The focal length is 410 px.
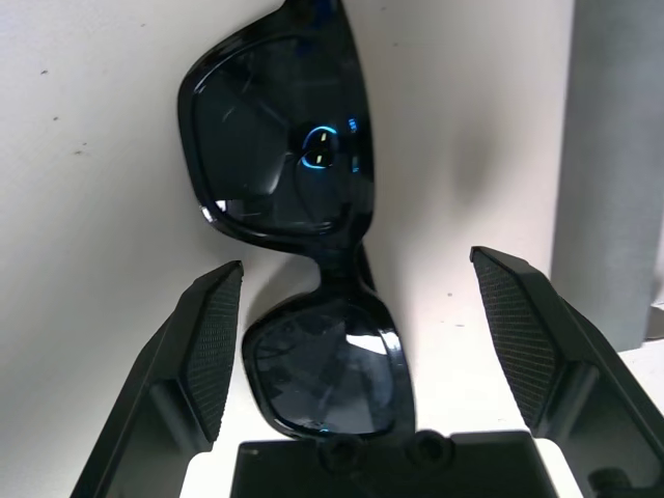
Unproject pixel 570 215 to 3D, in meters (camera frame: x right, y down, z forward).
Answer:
(0.086, -0.012, 0.142)

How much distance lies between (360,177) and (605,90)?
0.092 m

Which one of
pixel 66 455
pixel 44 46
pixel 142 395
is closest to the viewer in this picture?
pixel 142 395

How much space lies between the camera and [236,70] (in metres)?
0.108

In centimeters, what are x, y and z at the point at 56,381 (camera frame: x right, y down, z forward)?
(-7.8, 3.8, 11.7)

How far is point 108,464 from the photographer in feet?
0.204

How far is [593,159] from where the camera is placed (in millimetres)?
139

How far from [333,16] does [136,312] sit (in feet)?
0.326

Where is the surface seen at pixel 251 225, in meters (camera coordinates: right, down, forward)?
(-0.021, -0.007, 0.118)

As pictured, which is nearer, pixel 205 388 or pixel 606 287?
pixel 205 388

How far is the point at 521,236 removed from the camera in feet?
0.462

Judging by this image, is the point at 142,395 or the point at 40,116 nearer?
the point at 142,395

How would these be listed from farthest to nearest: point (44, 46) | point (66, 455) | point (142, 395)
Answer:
point (66, 455) > point (44, 46) > point (142, 395)

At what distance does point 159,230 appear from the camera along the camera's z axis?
0.115 meters

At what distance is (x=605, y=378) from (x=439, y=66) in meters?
0.095

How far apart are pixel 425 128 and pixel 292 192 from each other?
47 millimetres

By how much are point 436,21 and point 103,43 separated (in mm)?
93

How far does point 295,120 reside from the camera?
11.1 cm

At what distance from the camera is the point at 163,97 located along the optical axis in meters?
0.109

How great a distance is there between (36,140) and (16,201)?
1.7 cm

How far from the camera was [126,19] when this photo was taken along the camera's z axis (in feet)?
0.338

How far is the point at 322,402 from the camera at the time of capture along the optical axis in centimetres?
12.6

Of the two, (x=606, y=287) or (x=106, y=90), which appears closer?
(x=106, y=90)
